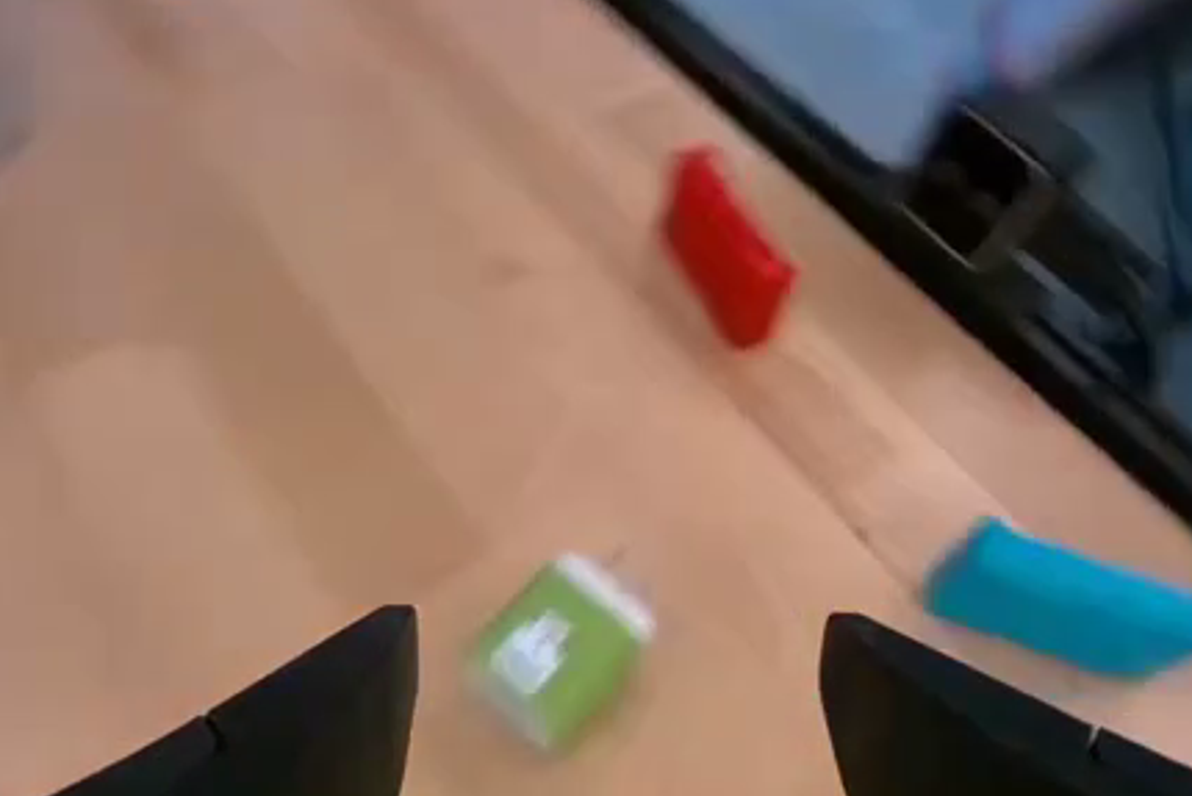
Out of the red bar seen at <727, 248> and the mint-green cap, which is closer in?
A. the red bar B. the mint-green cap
B
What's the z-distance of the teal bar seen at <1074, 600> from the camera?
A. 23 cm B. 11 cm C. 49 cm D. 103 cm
A
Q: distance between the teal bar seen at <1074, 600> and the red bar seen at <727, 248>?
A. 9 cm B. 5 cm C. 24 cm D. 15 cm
D
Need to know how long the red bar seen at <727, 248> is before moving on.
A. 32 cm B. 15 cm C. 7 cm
C
